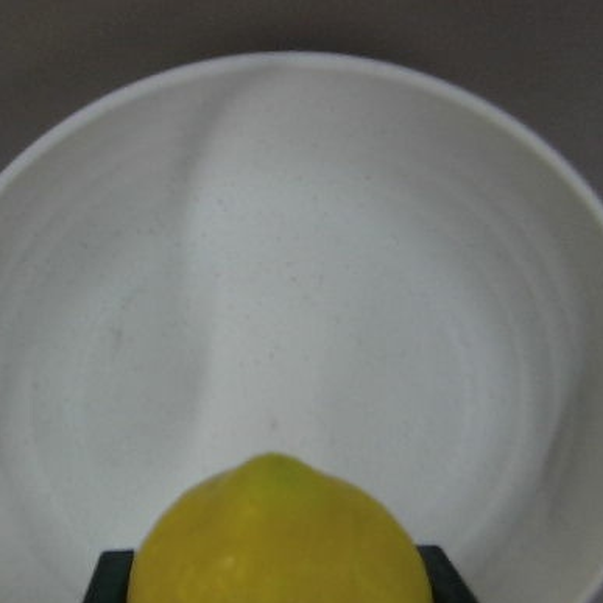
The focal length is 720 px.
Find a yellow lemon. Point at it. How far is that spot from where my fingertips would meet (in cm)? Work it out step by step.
Where the fingertips would meet: pixel (268, 585), depth ≈ 16.0 cm
Yellow lemon: pixel (279, 585), depth ≈ 12.6 cm
Ahead = object depth - fingertip depth = 12.6 - 16.0 = -3.4 cm
Right of the fingertips ≈ -0.1 cm
Down from the fingertips ≈ -1.2 cm
Straight-line distance = √(ahead² + right² + down²) = √((-3.4)² + (-0.1)² + (-1.2)²) = 3.6 cm
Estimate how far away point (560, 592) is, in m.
0.206
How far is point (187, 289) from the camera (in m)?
0.201
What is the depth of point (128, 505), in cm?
22.1
